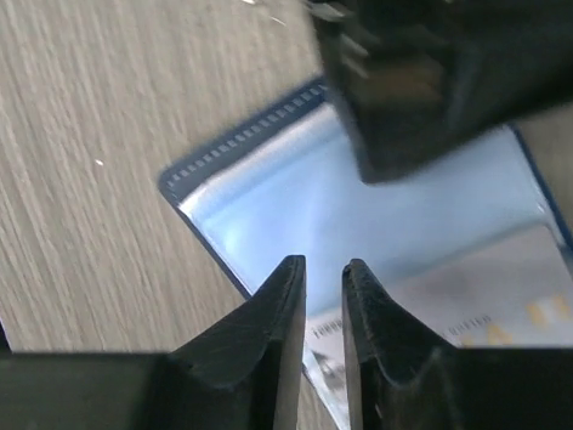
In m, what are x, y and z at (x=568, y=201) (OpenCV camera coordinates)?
(0.088, -0.004, 0.156)

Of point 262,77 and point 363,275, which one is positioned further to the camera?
point 262,77

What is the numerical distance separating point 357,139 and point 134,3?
3.42 inches

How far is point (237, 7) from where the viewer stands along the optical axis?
154 mm

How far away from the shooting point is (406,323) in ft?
0.307

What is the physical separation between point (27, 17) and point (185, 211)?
0.250 feet

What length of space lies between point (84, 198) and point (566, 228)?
158mm

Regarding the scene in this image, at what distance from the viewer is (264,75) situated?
0.522 ft

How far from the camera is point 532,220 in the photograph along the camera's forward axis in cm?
15.0

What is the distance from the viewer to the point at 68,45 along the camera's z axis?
6.55 inches

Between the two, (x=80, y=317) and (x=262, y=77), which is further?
(x=80, y=317)

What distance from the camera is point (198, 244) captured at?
183 millimetres

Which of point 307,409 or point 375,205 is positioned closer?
point 375,205

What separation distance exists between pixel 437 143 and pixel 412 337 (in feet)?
0.189

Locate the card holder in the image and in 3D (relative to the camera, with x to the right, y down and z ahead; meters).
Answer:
(254,193), at (-0.009, -0.007, 0.164)

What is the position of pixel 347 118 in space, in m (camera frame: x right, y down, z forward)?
(0.012, -0.019, 0.102)

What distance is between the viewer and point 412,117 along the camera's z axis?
0.114 m

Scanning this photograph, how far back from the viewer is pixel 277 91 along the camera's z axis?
160mm
